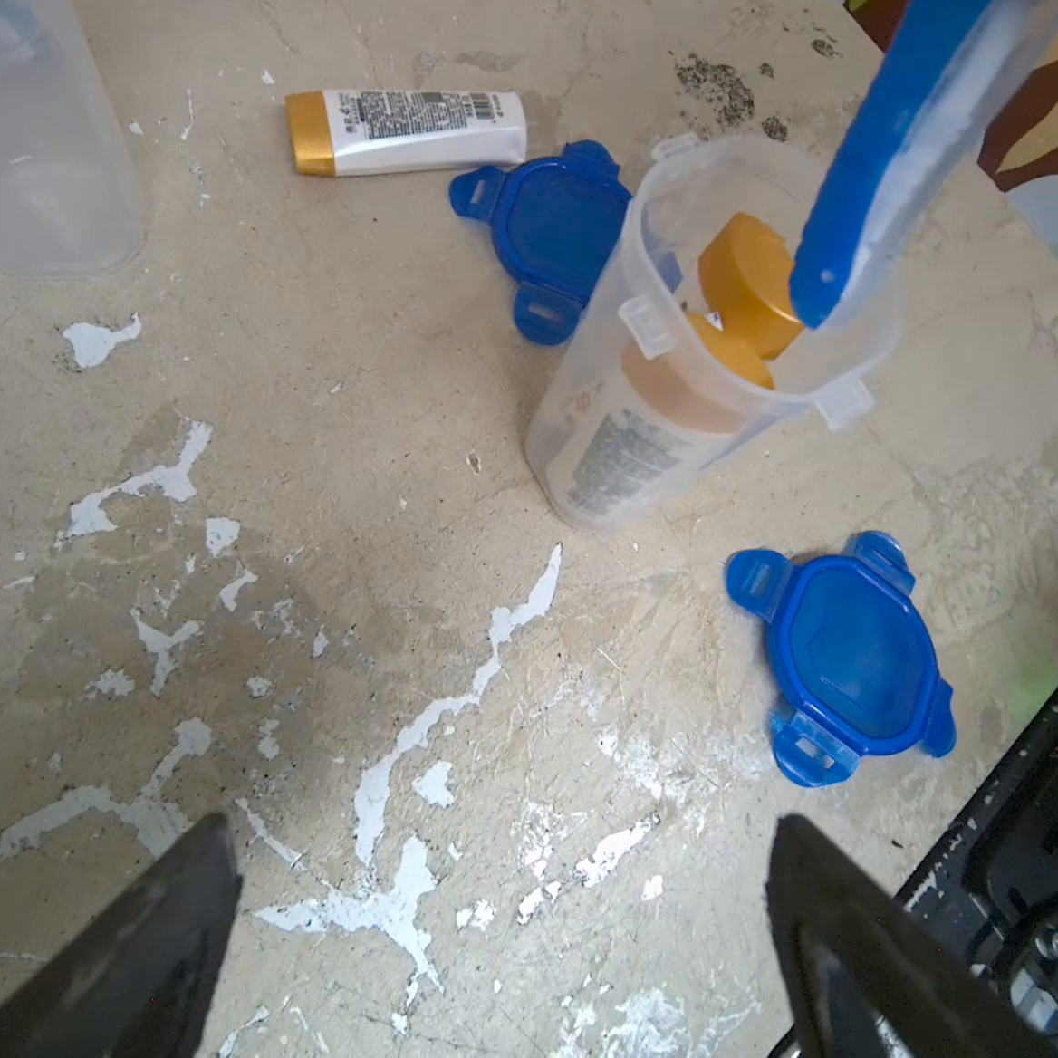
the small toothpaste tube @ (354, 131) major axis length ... 116 millimeters.
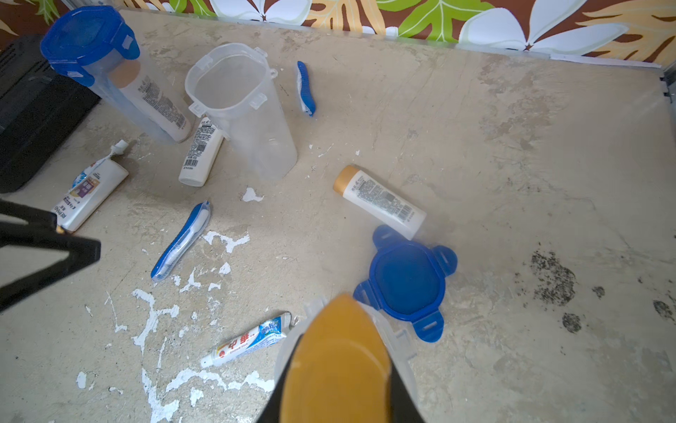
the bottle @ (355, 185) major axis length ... 117 millimeters.
